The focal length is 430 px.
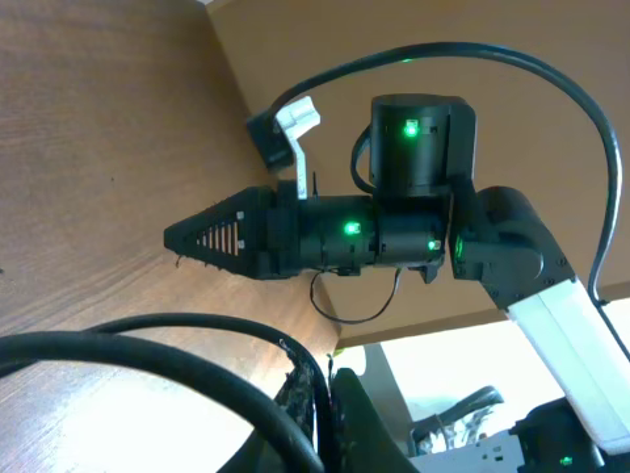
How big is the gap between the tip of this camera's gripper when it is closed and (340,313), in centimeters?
97.2

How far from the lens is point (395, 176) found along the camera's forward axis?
0.294 metres

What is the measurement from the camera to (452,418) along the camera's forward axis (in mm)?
2520

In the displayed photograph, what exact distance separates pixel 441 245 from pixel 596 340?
0.454 feet

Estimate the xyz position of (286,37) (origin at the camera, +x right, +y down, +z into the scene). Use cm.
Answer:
(-5.7, -41.1, 88.1)

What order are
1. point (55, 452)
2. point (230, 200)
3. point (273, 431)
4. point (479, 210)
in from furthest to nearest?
point (55, 452), point (230, 200), point (479, 210), point (273, 431)

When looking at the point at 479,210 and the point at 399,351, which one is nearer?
the point at 479,210

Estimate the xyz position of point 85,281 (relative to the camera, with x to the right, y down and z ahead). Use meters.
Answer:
(-0.235, 0.047, 0.446)

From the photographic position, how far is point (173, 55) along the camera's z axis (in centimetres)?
72.9

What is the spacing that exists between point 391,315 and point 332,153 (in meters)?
0.407

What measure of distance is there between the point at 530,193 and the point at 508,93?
0.198m

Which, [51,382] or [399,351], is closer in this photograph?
[51,382]

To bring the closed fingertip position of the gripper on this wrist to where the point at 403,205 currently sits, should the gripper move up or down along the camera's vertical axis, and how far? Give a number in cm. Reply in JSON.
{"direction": "up", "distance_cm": 5.6}

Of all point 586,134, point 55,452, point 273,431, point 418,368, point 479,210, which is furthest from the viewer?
point 418,368

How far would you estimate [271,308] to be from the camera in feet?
2.532

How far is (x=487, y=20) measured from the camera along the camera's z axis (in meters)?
0.767

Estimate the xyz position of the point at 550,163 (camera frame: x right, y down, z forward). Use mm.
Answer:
(454, -140, 800)

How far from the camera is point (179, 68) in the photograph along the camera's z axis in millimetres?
733

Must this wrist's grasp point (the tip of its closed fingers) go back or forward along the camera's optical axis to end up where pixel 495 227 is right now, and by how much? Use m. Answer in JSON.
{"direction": "forward", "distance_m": 0.184}

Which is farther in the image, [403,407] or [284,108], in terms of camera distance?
[403,407]

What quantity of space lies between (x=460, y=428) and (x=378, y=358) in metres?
0.628

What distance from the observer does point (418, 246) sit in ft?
1.008

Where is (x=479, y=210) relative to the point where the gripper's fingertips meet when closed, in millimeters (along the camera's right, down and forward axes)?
(110, -51, 191)

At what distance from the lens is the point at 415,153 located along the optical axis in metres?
0.283

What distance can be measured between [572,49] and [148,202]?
758 millimetres

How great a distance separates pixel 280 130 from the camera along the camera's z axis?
1.041 feet

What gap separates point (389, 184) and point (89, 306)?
33.4 cm
